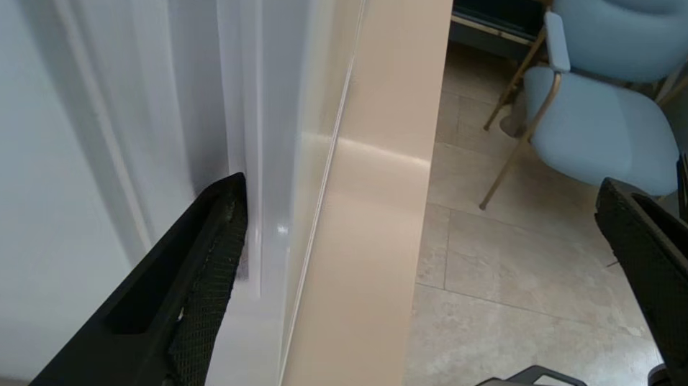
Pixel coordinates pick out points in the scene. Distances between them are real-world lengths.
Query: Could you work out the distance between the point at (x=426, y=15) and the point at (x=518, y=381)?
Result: 86.3 centimeters
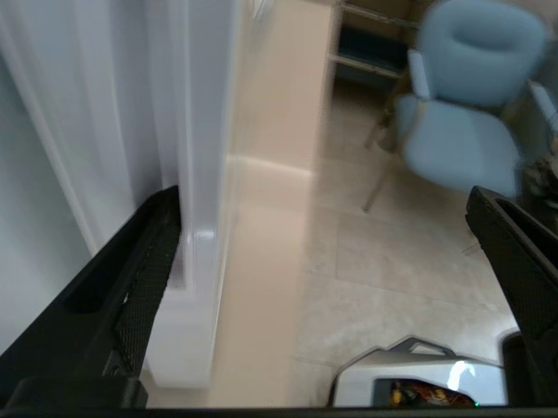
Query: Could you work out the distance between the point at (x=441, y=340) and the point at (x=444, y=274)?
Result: 30.6 centimeters
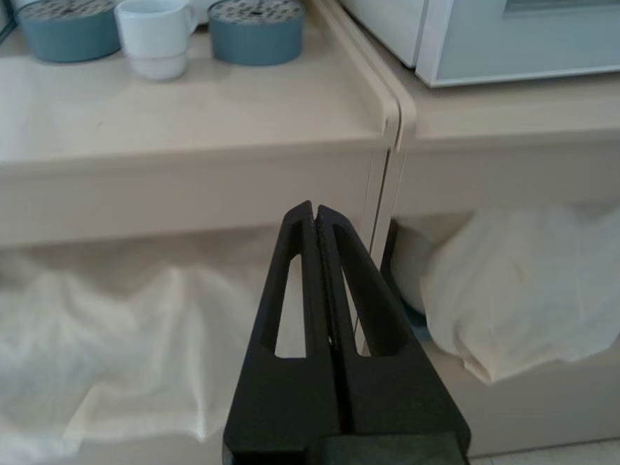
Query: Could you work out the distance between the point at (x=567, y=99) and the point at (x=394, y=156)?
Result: 21.4 centimeters
